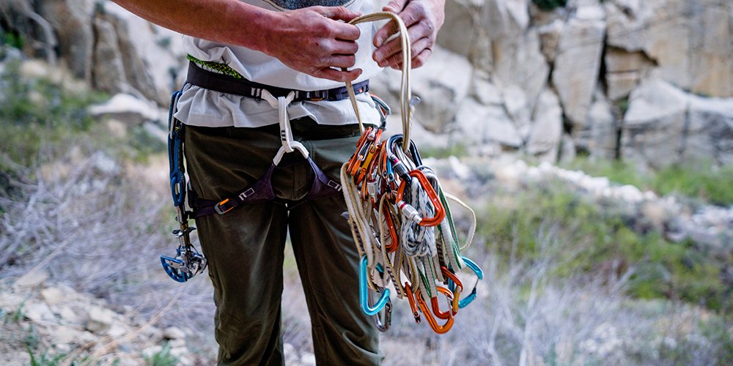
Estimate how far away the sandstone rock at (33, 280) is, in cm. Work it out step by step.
Edge pixels: (13, 283), (48, 276)
Physical span ≈ 15.0 cm
Apparent span = √((48 - 13)² + (283 - 276)²) = 36 px
Focal length ≈ 560 px
Distance = focal length × physical span / apparent span = 560 × 15.0 / 36 = 233.3 cm
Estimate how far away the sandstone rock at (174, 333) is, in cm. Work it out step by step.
Edge pixels: (162, 332), (185, 333)
Physical span ≈ 9.8 cm
Apparent span = √((185 - 162)² + (333 - 332)²) = 23 px
Distance = focal length × physical span / apparent span = 560 × 9.8 / 23 = 238.6 cm
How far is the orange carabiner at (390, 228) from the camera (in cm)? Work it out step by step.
Edge pixels: (387, 205), (391, 252)
Physical span ≈ 7.9 cm
Apparent span = √((391 - 387)² + (252 - 205)²) = 47 px
Distance = focal length × physical span / apparent span = 560 × 7.9 / 47 = 94.1 cm
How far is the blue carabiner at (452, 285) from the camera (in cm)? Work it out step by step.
Edge pixels: (480, 267), (458, 308)
Physical span ≈ 7.6 cm
Apparent span = √((480 - 458)² + (308 - 267)²) = 47 px
Distance = focal length × physical span / apparent span = 560 × 7.6 / 47 = 90.6 cm
